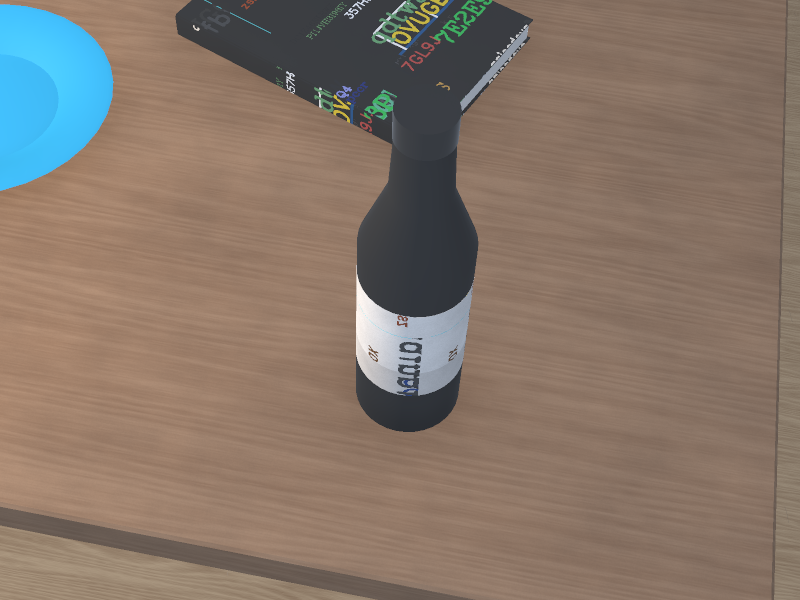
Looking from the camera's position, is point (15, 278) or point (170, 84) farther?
point (170, 84)

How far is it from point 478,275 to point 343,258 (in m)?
0.09

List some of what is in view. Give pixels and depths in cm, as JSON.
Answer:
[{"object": "bottle", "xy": [415, 270], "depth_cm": 60.6}]

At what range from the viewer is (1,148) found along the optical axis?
0.83 metres

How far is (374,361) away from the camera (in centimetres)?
67.8

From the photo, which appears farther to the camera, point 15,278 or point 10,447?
point 15,278

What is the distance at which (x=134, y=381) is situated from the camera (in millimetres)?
739

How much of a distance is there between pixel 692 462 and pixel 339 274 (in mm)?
239

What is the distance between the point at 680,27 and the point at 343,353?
1.220ft

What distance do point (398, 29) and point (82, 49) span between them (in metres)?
0.22

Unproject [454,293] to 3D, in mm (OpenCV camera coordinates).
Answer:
(27, -3, 626)

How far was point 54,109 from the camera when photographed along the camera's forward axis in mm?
854

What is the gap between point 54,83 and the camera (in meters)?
0.87

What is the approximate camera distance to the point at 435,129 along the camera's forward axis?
54.7 cm

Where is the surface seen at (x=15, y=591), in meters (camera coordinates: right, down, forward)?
(-0.465, 0.353, 1.545)

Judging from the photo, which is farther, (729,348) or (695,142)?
(695,142)

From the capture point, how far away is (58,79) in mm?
868

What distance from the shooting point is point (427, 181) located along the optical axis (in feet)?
1.87
